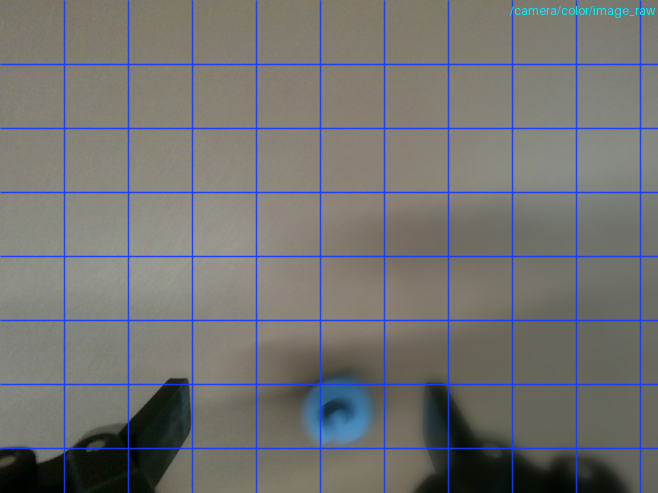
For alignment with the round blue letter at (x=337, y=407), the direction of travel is right.
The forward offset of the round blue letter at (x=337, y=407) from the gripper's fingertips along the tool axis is 1.4 inches.
